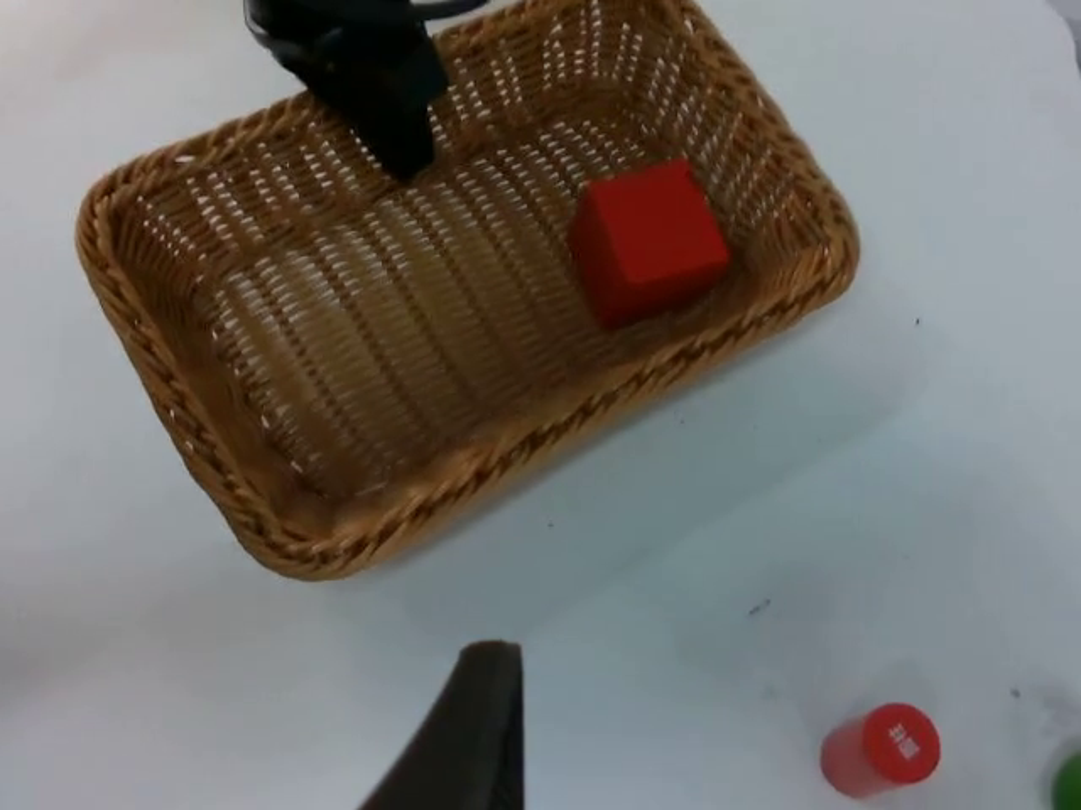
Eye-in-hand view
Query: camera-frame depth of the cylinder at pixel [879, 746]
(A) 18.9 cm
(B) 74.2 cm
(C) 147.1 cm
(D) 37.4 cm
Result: (D)
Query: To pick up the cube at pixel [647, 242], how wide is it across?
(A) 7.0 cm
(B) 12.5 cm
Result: (A)
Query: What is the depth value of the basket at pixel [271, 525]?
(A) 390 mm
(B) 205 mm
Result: (A)
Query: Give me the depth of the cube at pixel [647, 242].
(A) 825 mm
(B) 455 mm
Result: (B)
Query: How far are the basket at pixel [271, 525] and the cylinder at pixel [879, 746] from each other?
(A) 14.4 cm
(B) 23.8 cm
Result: (B)
